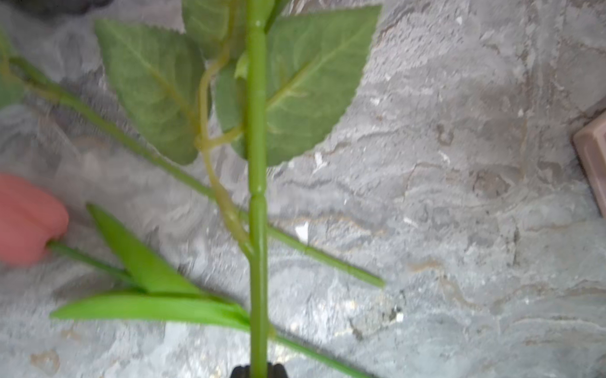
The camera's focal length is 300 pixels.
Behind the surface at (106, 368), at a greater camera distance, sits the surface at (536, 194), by 121 mm.
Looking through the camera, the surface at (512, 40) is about 271 mm away.
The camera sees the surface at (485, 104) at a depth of 260 mm.
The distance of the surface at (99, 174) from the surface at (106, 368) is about 108 mm.
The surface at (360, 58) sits 83 mm from the camera.
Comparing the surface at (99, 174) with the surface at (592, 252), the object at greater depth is the surface at (592, 252).
